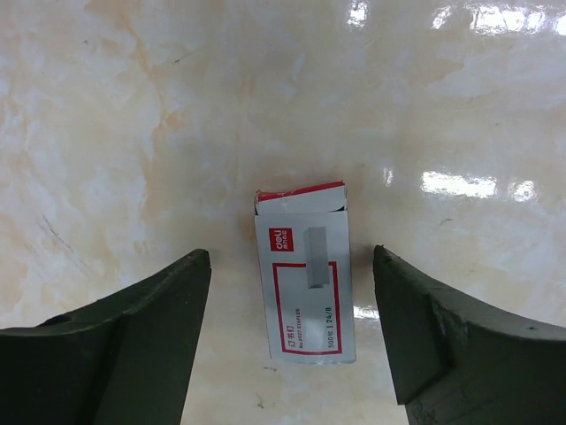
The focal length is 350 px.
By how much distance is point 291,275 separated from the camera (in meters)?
0.14

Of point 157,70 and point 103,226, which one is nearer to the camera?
point 157,70

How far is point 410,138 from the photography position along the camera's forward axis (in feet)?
0.46

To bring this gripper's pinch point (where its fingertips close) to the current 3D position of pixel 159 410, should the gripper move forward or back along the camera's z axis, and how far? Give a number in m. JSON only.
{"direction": "back", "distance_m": 0.054}

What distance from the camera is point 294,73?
14.0 centimetres

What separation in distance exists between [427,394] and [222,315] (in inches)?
4.26

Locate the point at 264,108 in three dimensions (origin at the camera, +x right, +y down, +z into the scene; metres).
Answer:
(-0.010, -0.044, 0.145)

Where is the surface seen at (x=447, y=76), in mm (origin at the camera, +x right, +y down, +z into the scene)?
(61, -52, 132)

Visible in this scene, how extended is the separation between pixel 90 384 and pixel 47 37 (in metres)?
0.16

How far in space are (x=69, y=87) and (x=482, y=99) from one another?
17.8 centimetres

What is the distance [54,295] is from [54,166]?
2.79 inches

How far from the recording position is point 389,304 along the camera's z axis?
0.12 m

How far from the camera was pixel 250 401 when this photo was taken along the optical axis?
0.18m

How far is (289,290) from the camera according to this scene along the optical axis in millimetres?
147

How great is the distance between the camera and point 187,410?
0.19 meters

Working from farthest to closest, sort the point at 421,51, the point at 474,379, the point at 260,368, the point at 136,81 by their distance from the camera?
the point at 260,368
the point at 136,81
the point at 421,51
the point at 474,379

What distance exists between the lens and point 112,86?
15.4 centimetres

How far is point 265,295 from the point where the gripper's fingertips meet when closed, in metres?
0.02

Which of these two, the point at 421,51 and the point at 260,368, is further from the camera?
the point at 260,368

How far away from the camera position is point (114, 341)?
72 millimetres

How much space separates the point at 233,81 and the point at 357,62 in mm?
51

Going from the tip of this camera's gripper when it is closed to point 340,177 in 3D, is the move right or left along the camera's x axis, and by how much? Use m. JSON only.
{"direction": "right", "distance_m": 0.022}

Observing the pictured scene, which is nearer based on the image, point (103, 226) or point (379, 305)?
point (379, 305)

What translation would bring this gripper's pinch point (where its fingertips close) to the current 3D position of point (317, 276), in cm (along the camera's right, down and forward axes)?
(1.2, 0.7, -0.6)

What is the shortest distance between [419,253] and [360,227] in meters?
0.03

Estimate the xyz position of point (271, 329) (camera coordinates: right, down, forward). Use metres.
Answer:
(-0.007, 0.052, 0.155)

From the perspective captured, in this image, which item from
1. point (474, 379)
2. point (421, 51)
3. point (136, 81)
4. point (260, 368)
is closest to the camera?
point (474, 379)
